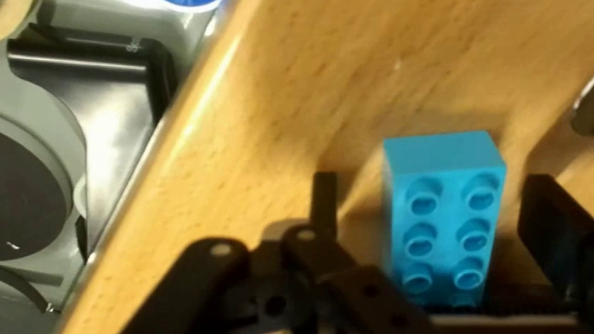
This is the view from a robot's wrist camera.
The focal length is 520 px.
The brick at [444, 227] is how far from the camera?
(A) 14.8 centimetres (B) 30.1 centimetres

A

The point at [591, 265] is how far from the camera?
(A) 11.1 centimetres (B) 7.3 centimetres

A

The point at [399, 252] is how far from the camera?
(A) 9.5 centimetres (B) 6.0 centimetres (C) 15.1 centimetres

C

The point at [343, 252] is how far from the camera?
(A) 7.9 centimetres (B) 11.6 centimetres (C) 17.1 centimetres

B

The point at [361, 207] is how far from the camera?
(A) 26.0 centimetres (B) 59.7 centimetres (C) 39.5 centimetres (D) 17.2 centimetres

D

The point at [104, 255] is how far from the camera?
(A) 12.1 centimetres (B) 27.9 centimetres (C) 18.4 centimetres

C

